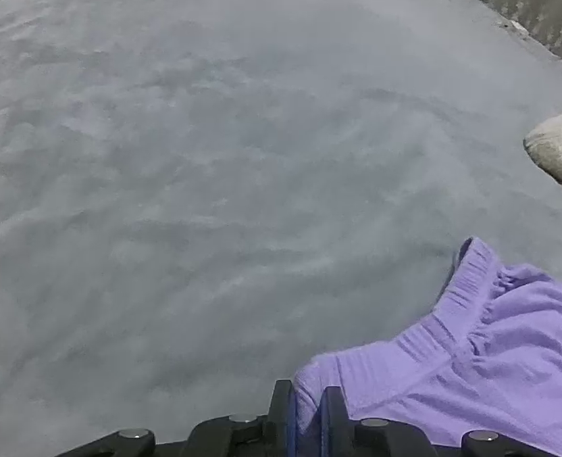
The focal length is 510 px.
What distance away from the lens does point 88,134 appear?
10.66 inches

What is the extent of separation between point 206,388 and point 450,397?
0.103 meters

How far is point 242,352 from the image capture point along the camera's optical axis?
19.9 cm

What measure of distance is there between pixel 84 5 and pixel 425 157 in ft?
1.094

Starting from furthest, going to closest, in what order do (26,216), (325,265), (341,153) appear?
(341,153) → (325,265) → (26,216)

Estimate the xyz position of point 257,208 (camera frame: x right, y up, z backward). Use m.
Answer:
(-0.013, 0.011, -0.268)

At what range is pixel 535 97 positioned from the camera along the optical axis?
0.706 m

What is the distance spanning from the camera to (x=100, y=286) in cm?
19.9

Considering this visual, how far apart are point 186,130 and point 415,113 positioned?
23.4 cm

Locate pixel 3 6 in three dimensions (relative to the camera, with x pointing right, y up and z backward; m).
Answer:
(-0.248, 0.203, -0.369)

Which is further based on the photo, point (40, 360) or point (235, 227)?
point (235, 227)

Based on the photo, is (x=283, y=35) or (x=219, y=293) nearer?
(x=219, y=293)

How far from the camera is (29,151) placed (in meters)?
0.244

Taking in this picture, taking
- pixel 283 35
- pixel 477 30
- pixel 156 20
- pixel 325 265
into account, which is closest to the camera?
pixel 325 265

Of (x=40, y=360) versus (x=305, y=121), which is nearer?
(x=40, y=360)

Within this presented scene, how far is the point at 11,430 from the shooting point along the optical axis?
0.142 metres

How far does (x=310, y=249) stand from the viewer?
0.256 meters

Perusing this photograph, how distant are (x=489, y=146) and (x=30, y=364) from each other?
1.448ft

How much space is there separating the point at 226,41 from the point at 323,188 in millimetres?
210

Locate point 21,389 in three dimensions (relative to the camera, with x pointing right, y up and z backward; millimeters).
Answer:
(-93, -54, -155)

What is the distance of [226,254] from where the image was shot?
9.25 inches

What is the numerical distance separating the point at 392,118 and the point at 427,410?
283mm

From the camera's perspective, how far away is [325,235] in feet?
0.883
